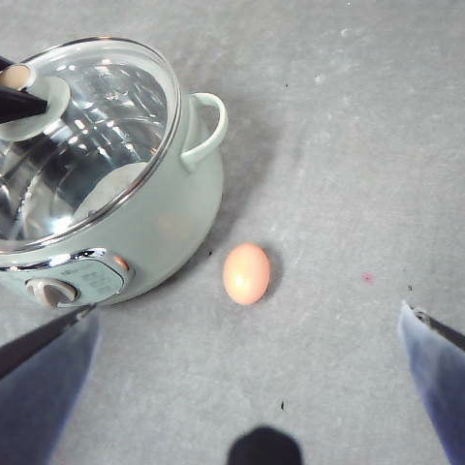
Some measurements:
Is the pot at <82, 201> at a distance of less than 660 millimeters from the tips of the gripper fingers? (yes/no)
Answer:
Yes
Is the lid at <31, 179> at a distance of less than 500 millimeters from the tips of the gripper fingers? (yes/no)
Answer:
Yes
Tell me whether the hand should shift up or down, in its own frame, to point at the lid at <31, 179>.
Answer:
Down
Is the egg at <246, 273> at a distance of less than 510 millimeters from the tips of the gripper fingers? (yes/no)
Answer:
Yes
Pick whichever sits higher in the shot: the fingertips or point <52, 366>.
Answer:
The fingertips
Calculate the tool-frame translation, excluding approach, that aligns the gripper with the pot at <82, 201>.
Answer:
Left: 197 millimeters / down: 74 millimeters
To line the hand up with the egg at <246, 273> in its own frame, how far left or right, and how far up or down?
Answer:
Left: 11 millimeters / down: 102 millimeters
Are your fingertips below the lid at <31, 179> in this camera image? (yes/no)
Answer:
Yes
